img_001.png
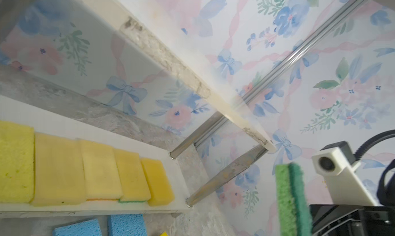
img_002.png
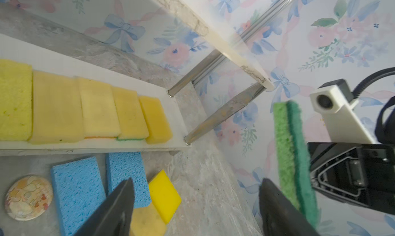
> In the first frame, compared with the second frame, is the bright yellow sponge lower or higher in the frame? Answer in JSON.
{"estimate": "lower"}
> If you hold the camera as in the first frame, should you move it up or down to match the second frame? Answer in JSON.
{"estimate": "down"}
